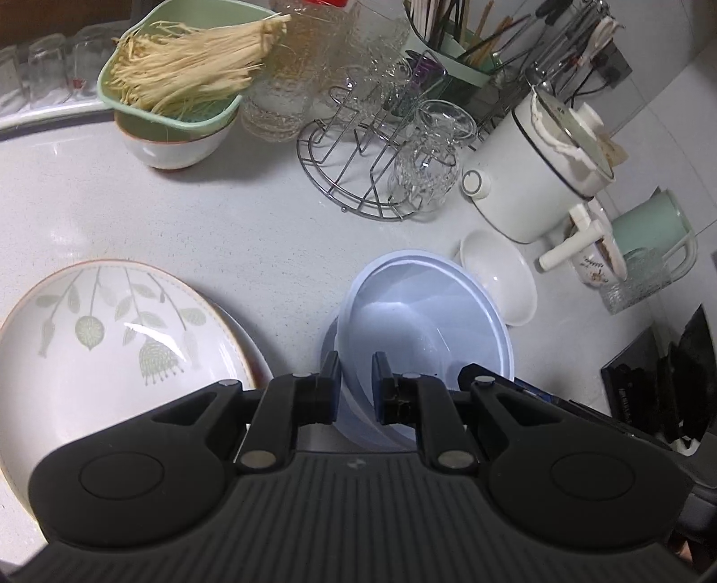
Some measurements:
Operator: Camera-to-spot at (205, 62) range? Answer in inches.
Robot: 7.4
Operator: Distance between the spot at (423, 36) and the spot at (205, 62) please
Answer in inches.
Robot: 11.7
Operator: Between the spot at (341, 134) and the spot at (438, 111), which is nearer the lens?
Robot: spot at (438, 111)
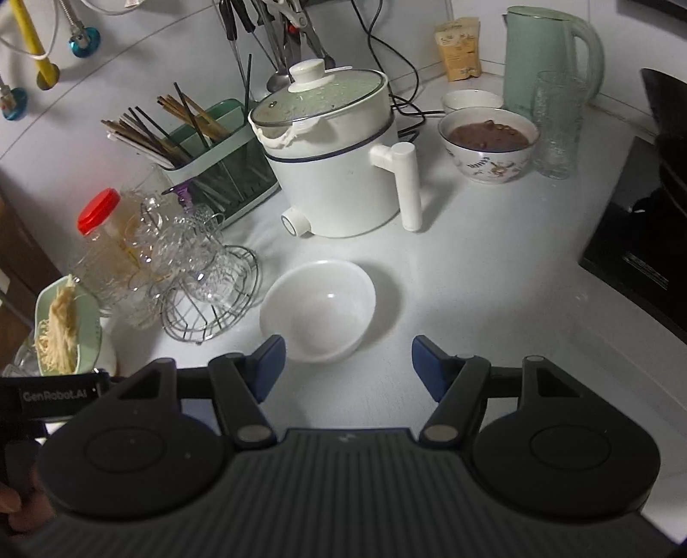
Operator: Camera-to-spot at (213, 113) range? Answer in inches.
Robot: 18.9
Operator: Distance between the spot at (213, 113) and the spot at (248, 480) please
Answer in inches.
Robot: 22.7
Operator: Between the spot at (601, 377) and the spot at (98, 106), which is nearer the lens?
Robot: spot at (601, 377)
